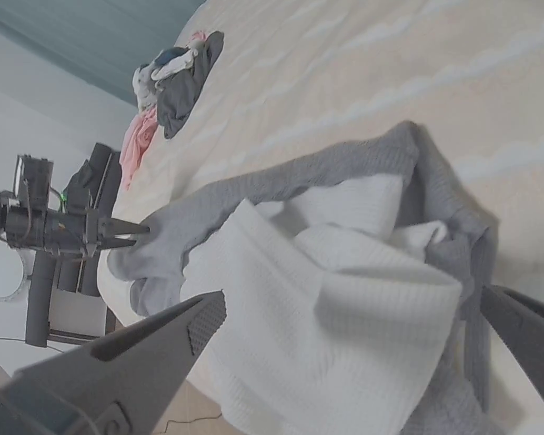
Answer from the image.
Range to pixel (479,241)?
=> 4.8 in
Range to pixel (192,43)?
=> 27.8 in
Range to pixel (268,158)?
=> 11.7 in
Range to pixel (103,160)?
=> 89.4 in
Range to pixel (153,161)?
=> 28.6 in
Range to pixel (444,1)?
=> 5.9 in
